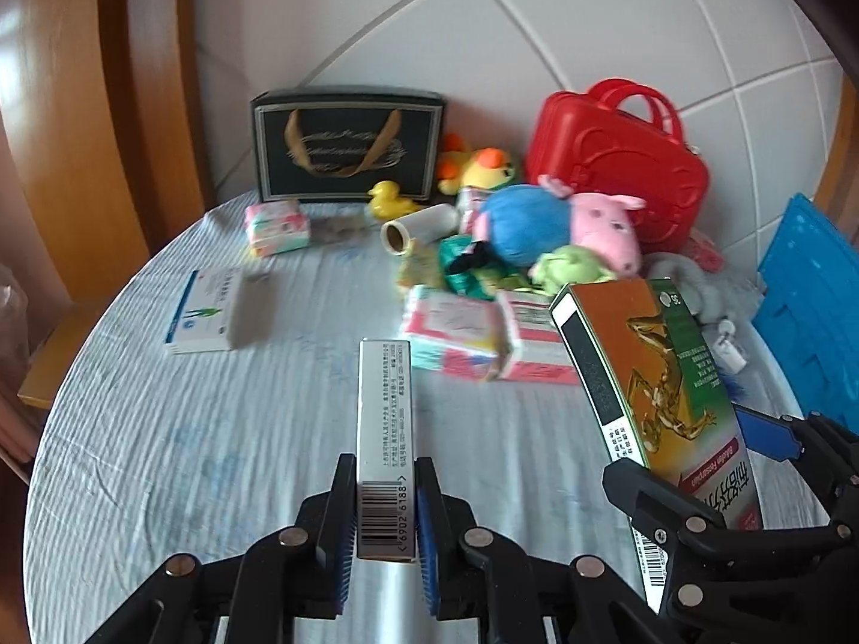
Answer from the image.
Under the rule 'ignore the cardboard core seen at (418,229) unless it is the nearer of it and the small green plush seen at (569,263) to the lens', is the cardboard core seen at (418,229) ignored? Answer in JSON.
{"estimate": "yes"}
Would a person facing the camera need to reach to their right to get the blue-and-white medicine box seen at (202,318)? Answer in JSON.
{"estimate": "yes"}
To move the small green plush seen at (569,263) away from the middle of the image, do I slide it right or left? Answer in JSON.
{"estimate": "right"}
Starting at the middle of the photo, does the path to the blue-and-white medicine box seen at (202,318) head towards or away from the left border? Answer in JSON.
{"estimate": "towards"}
